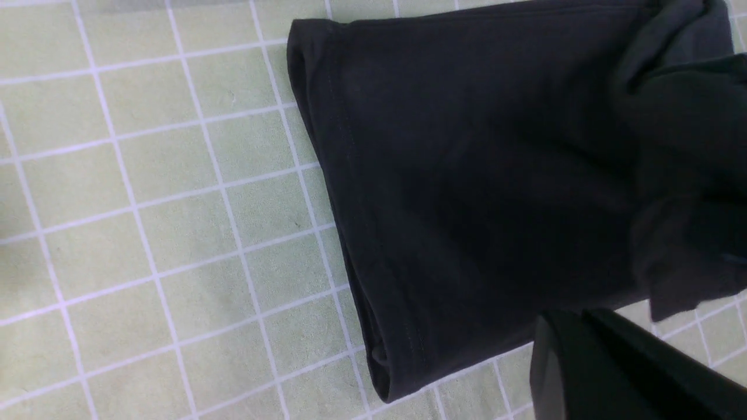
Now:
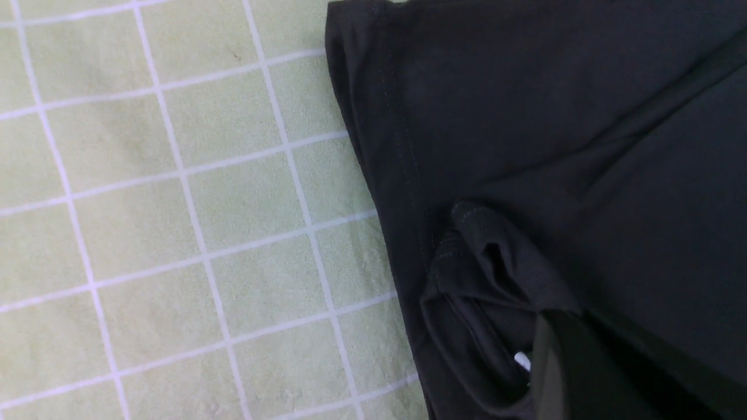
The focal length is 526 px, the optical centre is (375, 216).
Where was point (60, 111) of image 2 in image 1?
[170, 283]
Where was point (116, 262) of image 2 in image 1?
[215, 394]
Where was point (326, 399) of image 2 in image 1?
out of view
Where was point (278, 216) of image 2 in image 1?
[329, 347]
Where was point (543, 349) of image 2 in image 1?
on the gripper
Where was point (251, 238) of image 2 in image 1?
[310, 366]
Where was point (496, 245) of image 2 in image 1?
moved
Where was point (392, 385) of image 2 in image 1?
out of view
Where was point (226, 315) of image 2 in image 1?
out of view
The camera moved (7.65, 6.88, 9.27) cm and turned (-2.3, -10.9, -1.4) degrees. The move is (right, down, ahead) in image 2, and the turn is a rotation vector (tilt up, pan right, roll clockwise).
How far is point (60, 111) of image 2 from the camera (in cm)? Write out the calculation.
In image 1: (170, 283)
Lens distortion: small
Corrected for the turn = (170, 283) rotated by (2.3, 10.9, 1.4) degrees = (278, 255)
Shift in x = 278 - 60 = 218 px
Pixels from centre = 278 - 375 = -97 px
Depth = (focal length * move right - pixels from centre * move ahead) / shift = (526 * 7.65 - (-97) * 9.27) / 218 = (4023.9 - (-899.19)) / 218 = 4923.09 / 218 = 22.6 cm
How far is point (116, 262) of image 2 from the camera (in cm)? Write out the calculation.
In image 1: (215, 394)
Lens distortion: small
Corrected for the turn = (215, 394) rotated by (2.3, 10.9, 1.4) degrees = (317, 362)
Shift in x = 317 - 116 = 201 px
Pixels from centre = 317 - 375 = -58 px
Depth = (focal length * move right - pixels from centre * move ahead) / shift = (526 * 7.65 - (-58) * 9.27) / 201 = (4023.9 - (-537.66)) / 201 = 4561.56 / 201 = 22.7 cm
